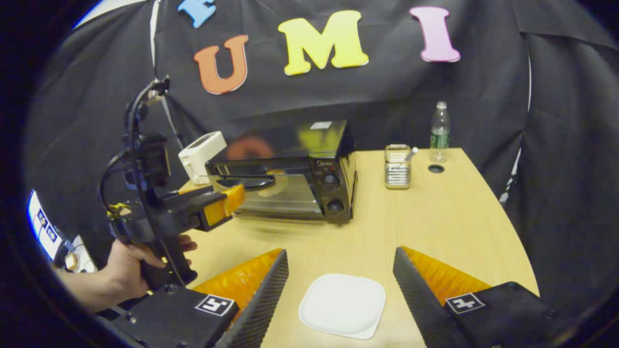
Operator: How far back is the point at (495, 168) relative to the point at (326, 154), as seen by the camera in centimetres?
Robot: About 34.6cm further away.
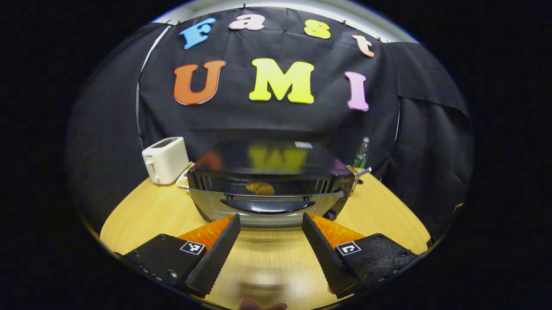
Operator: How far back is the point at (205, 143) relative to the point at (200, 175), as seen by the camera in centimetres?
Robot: About 44.2cm further away.
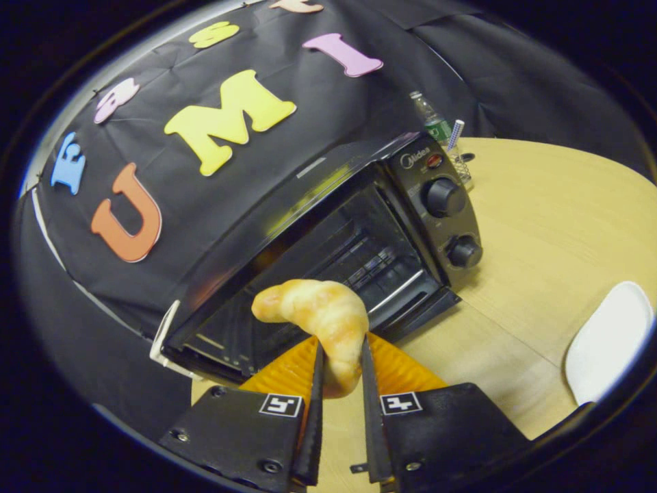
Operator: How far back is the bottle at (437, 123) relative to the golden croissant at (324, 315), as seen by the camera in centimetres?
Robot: About 30.6cm further away.
